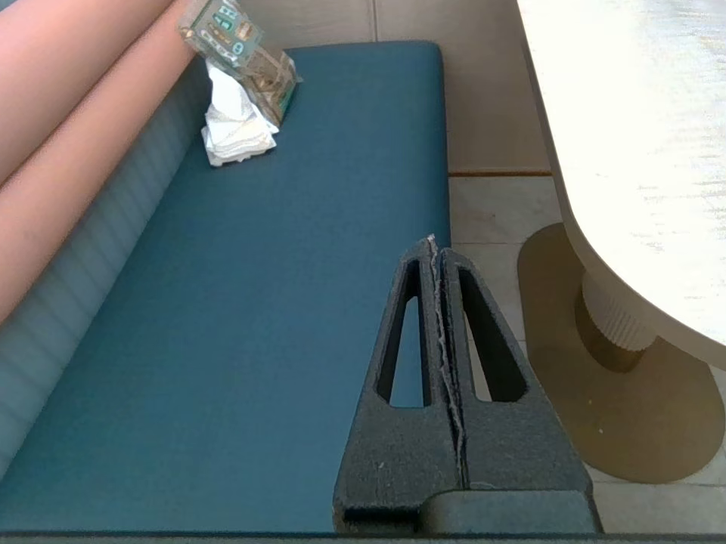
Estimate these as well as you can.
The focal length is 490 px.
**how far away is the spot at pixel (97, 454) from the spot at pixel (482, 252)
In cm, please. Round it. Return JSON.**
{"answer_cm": 119}

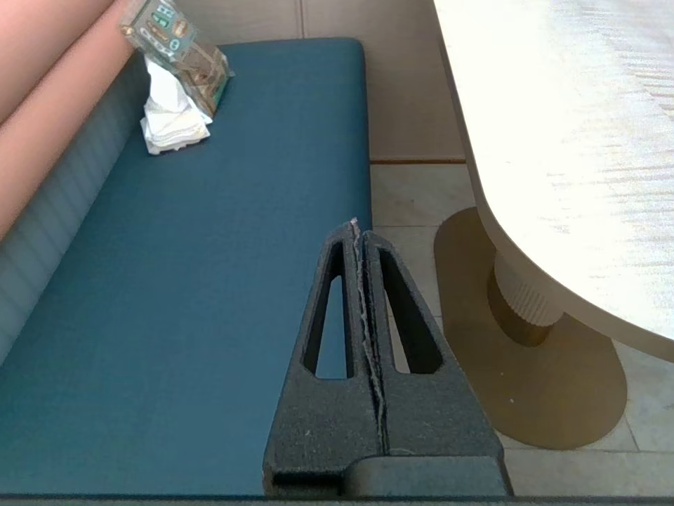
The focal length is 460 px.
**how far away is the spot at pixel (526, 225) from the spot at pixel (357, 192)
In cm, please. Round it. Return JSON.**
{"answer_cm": 52}

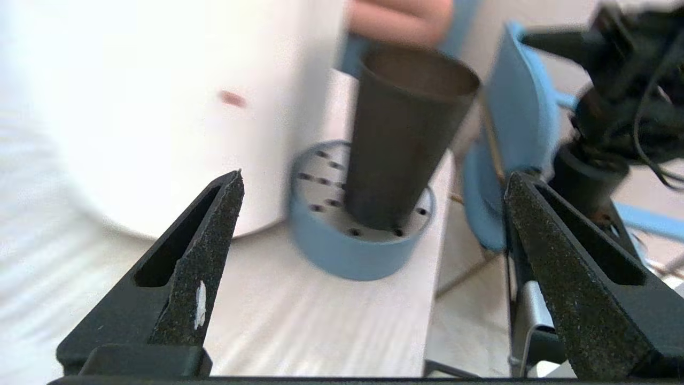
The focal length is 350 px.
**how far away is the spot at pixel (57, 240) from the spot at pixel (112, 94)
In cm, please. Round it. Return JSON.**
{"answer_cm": 16}

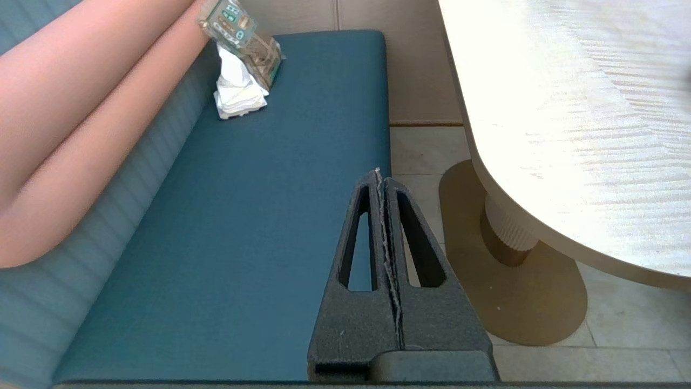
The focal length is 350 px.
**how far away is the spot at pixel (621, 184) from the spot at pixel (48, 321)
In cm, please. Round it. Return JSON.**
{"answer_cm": 82}

